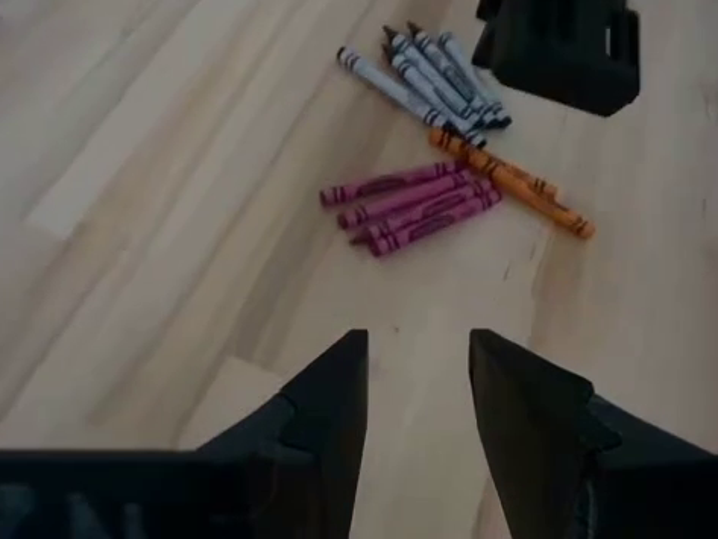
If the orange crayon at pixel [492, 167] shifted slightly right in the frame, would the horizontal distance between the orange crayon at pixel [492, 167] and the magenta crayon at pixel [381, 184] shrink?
no

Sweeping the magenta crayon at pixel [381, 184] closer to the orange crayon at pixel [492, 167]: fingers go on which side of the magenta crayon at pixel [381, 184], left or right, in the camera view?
left

